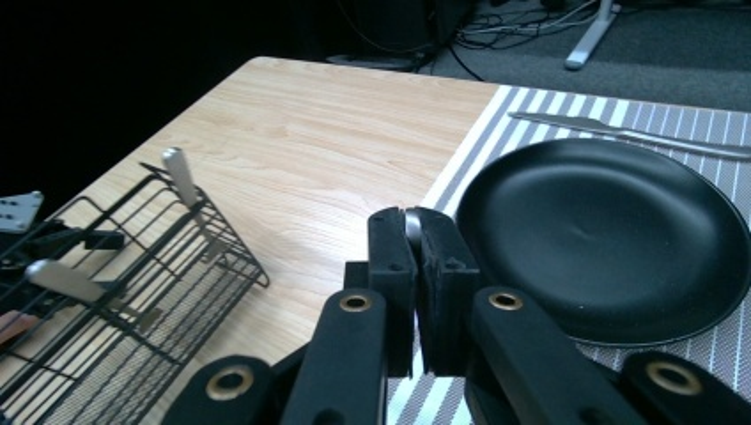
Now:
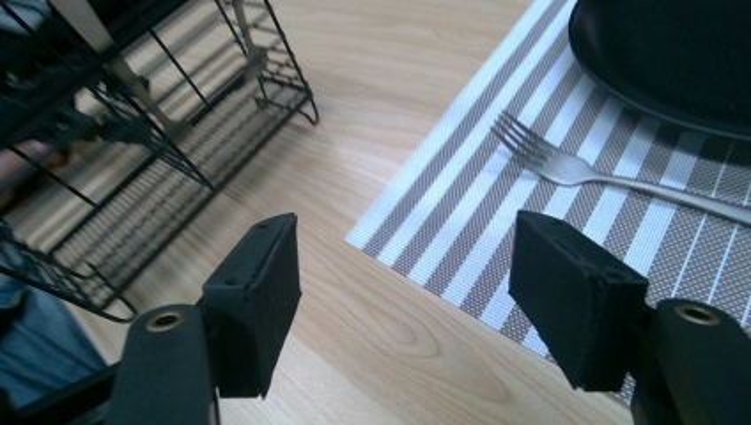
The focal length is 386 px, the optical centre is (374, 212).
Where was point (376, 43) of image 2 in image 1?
[317, 206]
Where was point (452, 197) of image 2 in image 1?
hidden
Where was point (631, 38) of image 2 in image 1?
[502, 224]
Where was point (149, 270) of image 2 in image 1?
out of view
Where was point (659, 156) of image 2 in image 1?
hidden
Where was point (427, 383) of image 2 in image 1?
out of view
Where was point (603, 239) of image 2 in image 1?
hidden
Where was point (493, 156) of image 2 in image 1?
hidden
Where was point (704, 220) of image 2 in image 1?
hidden
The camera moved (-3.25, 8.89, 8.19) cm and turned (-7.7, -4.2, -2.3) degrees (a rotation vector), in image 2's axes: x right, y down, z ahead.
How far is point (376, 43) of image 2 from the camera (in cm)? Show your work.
Match in image 1: (317, 206)
Lens distortion: small
Without the rotation = (317, 206) rotated by (7.7, 4.2, 2.3) degrees = (347, 152)
Disparity in y = 152 − 43 = 109 px
Pixels from centre = 152 − 212 = -60 px
Depth = (focal length × move down − pixels from centre × move ahead) ÷ disparity = (386 × 8.89 − (-60) × 8.19) ÷ 109 = (3431.54 − (-491.4)) ÷ 109 = 3922.94 ÷ 109 = 36.0 cm
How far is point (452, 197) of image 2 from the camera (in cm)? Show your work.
Match in image 1: hidden, so can't triangulate
Estimated depth ≈ 23.8 cm
